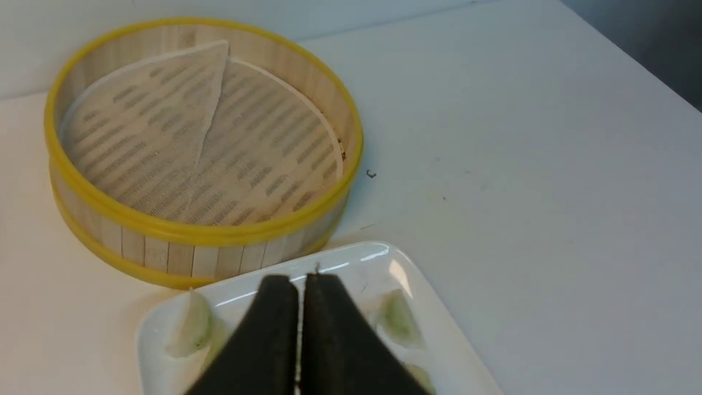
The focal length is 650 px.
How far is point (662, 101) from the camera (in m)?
0.796
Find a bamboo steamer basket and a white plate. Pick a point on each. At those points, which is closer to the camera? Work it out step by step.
Bamboo steamer basket: pixel (181, 253), depth ≈ 46.9 cm
White plate: pixel (374, 269), depth ≈ 53.0 cm
Comparison: 46.9 < 53.0
Closer: bamboo steamer basket
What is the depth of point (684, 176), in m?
0.706
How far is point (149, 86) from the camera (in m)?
0.603
